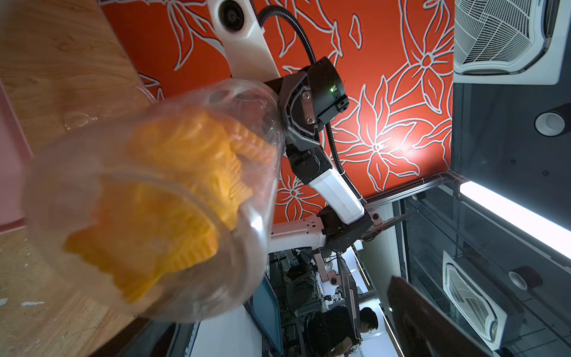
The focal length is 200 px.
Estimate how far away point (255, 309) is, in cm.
73.5
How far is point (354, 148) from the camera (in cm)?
74.9
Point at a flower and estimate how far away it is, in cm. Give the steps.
Pixel: (429, 53)
Opposite edges: (405, 54), (453, 58)
Apparent size = sqrt((453 - 405)**2 + (58 - 54)**2) = 48 px
Actual size ~ 16.3 cm
Depth = focal length * actual size / apparent size = 200 * 16.3 / 48 = 67.9 cm
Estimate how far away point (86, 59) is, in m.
0.385
